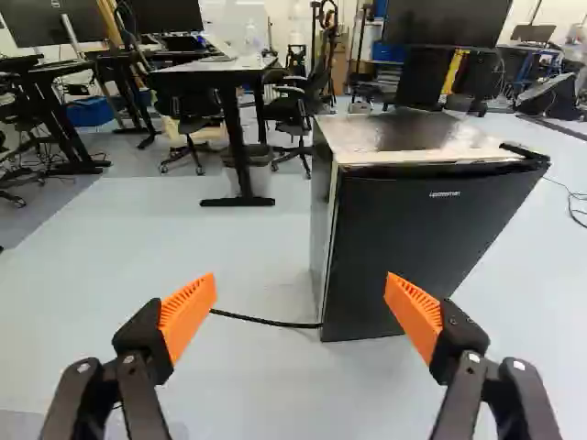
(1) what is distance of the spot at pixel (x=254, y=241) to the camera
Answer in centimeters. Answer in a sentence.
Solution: From the lens, the spot at pixel (x=254, y=241) is about 139.3 cm away.
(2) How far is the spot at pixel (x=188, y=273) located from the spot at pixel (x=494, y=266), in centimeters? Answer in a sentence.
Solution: The distance of the spot at pixel (x=188, y=273) from the spot at pixel (x=494, y=266) is about 171.2 cm.
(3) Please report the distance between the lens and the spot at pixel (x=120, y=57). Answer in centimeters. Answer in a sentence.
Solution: In camera coordinates, the spot at pixel (x=120, y=57) has a depth of 168.7 cm.
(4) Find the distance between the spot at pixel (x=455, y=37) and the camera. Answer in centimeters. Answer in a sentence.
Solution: The depth of the spot at pixel (x=455, y=37) is 284.9 cm.
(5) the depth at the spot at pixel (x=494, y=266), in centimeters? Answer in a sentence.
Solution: The distance between the lens and the spot at pixel (x=494, y=266) is 122.4 cm.
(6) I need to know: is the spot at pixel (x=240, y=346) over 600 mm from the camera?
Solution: yes
